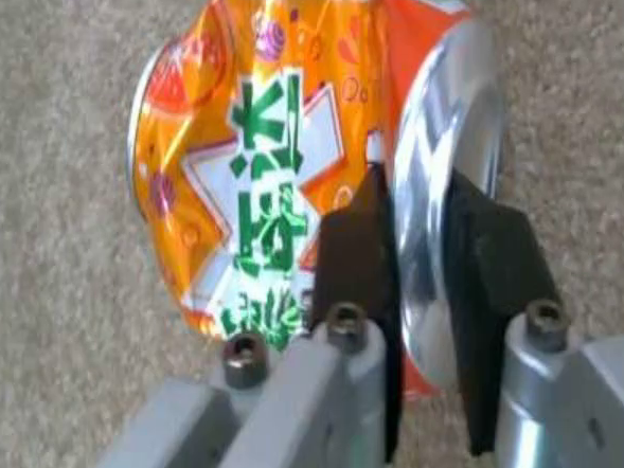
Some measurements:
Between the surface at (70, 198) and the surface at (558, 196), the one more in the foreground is the surface at (558, 196).
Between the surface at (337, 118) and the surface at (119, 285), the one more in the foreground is the surface at (337, 118).
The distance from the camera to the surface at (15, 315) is 0.274m.
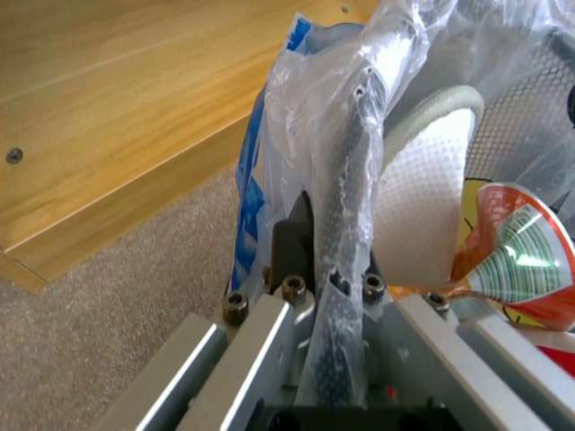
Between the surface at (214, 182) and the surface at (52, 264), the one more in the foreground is the surface at (52, 264).
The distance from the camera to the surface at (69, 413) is 0.296m.
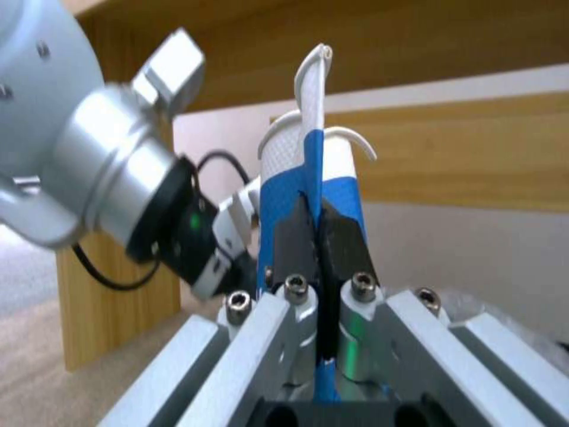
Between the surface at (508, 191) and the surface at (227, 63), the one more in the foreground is the surface at (508, 191).
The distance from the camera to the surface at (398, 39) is 0.610m.
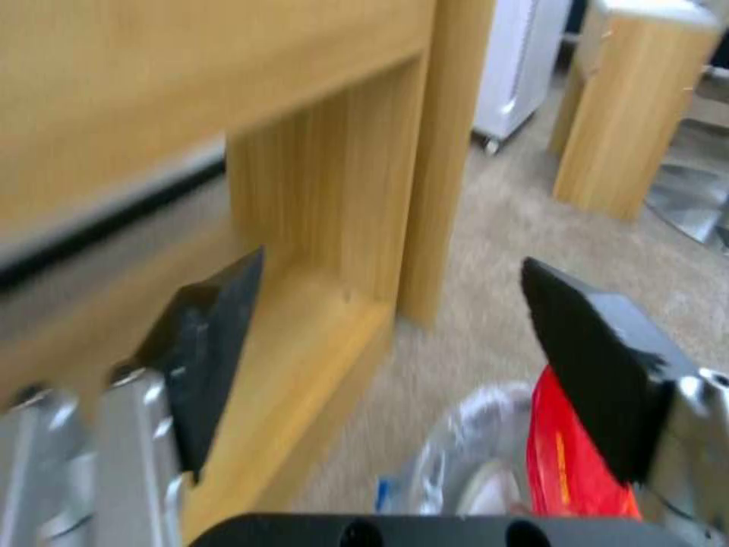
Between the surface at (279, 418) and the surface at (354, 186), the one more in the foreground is the surface at (279, 418).
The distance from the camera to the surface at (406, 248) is 0.666m.
